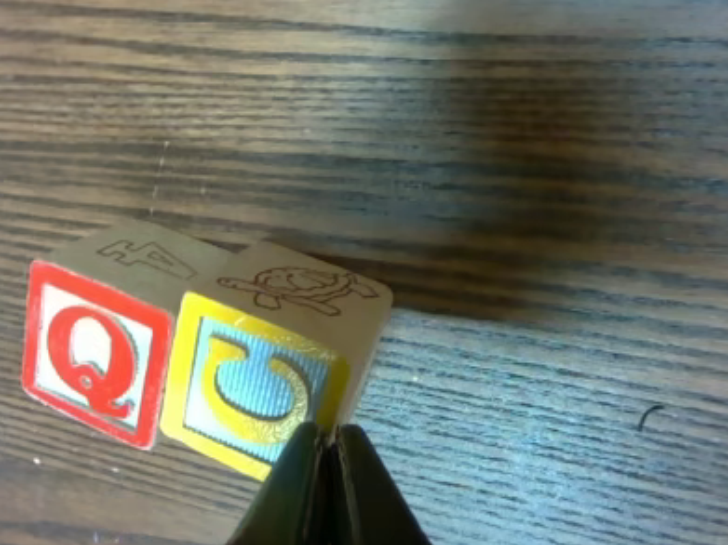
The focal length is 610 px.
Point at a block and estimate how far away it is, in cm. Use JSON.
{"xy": [110, 281], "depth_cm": 10.5}
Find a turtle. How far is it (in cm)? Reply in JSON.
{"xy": [300, 285], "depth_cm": 11.0}
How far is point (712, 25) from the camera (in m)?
0.09
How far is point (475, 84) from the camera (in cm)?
10.4
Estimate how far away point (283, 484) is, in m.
0.07
